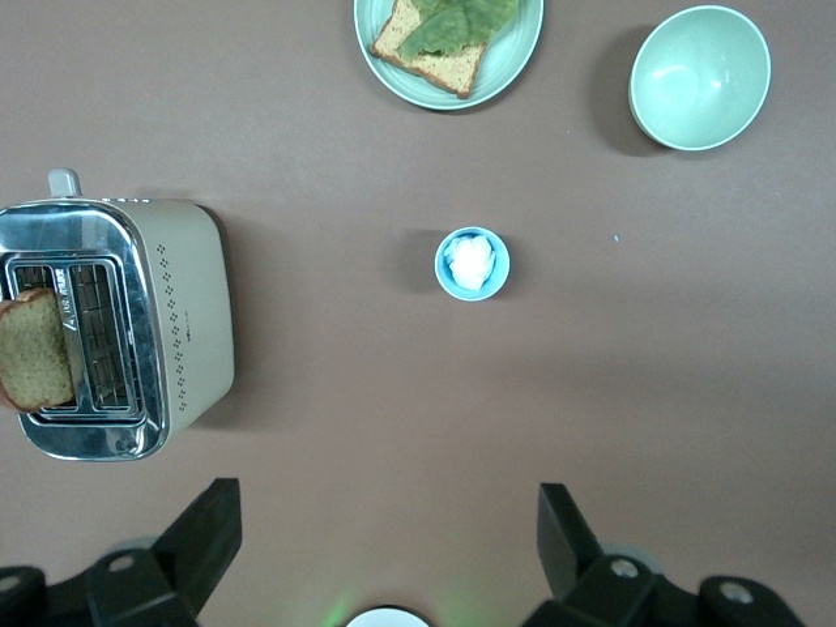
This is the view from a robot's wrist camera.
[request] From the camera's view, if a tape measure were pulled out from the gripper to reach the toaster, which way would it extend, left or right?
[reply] left
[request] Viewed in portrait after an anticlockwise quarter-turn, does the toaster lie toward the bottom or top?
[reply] bottom
